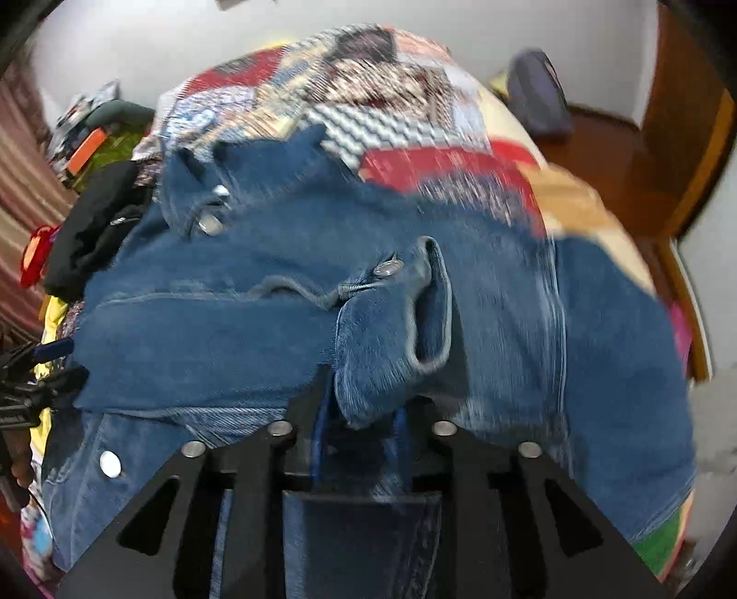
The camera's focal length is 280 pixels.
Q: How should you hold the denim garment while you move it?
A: Grip the fabric firmly, without tearing it
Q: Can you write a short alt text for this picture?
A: A robot gripper reaches over a blue denim garment lying on a patchwork cover.
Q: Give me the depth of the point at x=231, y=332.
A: 0.157 meters
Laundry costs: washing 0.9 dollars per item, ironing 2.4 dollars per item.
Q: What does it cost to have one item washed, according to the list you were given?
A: Washing one item costs 0.9 dollars.
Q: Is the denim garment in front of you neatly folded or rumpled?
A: Rumpled
